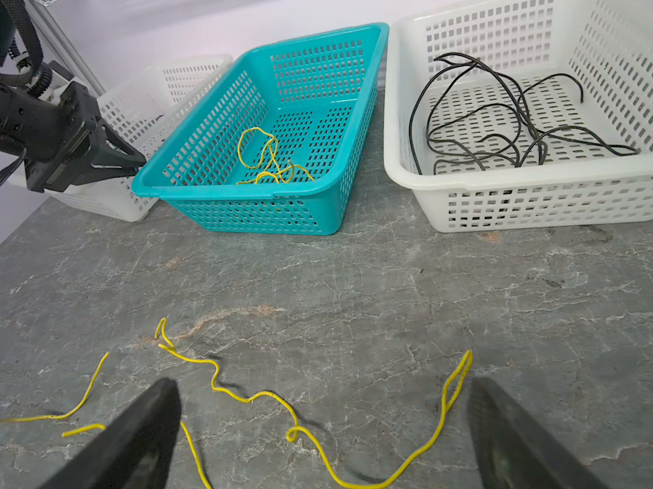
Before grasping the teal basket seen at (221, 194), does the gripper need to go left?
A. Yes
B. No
A
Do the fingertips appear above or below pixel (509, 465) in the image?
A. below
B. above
B
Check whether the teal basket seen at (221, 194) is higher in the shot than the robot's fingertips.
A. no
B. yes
B
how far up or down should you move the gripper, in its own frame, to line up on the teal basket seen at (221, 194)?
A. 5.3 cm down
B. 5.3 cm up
A
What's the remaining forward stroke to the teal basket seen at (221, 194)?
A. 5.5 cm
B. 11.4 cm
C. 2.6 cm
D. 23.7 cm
D
